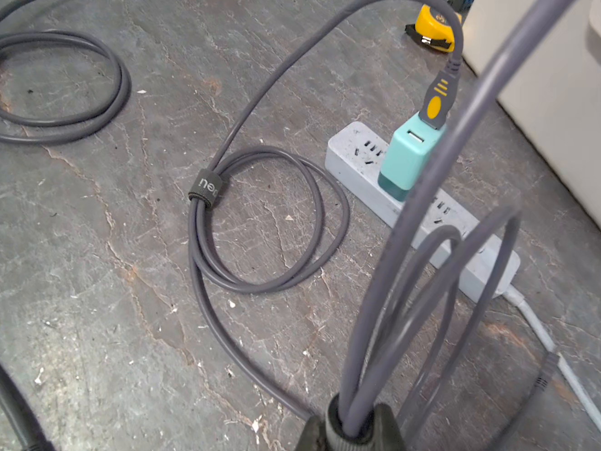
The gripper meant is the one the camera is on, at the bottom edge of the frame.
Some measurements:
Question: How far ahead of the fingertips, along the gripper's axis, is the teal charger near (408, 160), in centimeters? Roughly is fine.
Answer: about 15 cm

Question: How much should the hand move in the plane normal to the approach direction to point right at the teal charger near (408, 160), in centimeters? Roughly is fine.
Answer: 4 cm to the right, then 5 cm up

